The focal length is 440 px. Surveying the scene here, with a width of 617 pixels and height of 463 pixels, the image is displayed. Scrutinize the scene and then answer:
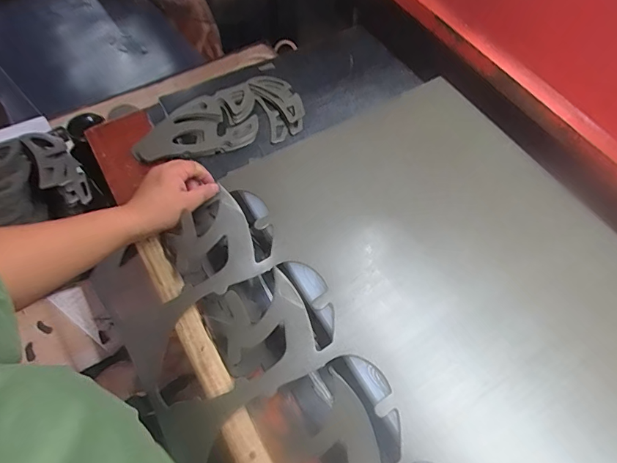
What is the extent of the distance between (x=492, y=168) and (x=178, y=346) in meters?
0.858

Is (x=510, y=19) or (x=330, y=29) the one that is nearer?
(x=510, y=19)

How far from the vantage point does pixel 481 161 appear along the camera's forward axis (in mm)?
600

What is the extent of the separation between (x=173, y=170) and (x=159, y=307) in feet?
0.542

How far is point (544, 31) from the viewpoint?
0.550 m

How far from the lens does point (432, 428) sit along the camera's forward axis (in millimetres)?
429

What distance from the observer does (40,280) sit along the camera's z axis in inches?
18.97

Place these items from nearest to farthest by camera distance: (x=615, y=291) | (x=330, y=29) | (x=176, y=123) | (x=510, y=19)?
1. (x=615, y=291)
2. (x=510, y=19)
3. (x=176, y=123)
4. (x=330, y=29)

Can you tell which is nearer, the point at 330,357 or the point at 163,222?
the point at 330,357

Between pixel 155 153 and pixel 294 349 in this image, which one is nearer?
pixel 294 349

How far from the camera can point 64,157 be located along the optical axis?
702mm

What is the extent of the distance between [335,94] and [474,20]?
8.80 inches

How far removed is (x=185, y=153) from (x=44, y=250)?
9.57 inches

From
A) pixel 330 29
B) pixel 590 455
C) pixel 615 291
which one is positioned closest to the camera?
pixel 590 455

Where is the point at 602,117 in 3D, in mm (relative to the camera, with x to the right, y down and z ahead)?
(349, -135, 524)

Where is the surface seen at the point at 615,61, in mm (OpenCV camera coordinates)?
(346, -192, 497)

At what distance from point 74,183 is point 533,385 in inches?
26.51

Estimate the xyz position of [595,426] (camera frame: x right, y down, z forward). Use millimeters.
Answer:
(283, 192, 435)

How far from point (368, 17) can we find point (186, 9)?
942 millimetres

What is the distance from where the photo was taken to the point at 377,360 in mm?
462

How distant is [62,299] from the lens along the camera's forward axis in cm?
81.2

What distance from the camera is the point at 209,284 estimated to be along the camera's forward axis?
1.649 ft

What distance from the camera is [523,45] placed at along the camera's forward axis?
1.888ft
